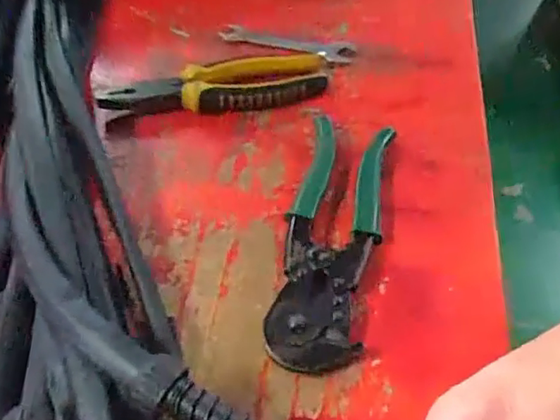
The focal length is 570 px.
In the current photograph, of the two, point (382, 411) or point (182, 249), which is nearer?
point (382, 411)

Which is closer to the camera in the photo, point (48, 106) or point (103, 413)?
point (103, 413)

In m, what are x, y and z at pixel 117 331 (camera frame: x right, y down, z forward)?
(-0.092, 0.069, 0.320)

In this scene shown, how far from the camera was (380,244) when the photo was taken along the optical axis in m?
0.407

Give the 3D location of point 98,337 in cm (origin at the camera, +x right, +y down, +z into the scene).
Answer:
(-10.1, 7.1, 31.4)

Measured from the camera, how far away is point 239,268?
1.300ft

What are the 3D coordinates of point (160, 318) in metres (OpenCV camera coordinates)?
(-0.076, 0.069, 0.359)

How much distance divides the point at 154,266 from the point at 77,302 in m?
0.073

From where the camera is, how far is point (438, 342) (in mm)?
369

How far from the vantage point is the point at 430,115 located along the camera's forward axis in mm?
505

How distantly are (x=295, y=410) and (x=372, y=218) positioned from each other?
0.154 metres

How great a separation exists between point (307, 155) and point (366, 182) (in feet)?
0.193

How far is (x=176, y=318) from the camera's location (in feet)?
1.203

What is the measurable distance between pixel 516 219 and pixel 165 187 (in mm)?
1212

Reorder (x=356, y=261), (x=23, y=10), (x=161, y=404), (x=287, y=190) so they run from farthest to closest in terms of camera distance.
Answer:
1. (x=23, y=10)
2. (x=287, y=190)
3. (x=356, y=261)
4. (x=161, y=404)

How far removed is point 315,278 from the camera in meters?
0.376

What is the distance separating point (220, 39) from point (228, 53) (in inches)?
0.71

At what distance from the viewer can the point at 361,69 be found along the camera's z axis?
0.547 m

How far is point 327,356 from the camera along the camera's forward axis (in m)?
0.346

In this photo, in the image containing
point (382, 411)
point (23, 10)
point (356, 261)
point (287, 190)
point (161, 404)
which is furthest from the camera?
point (23, 10)

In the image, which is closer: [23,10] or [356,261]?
[356,261]

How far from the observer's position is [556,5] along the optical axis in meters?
1.832

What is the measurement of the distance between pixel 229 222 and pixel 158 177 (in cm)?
7.3
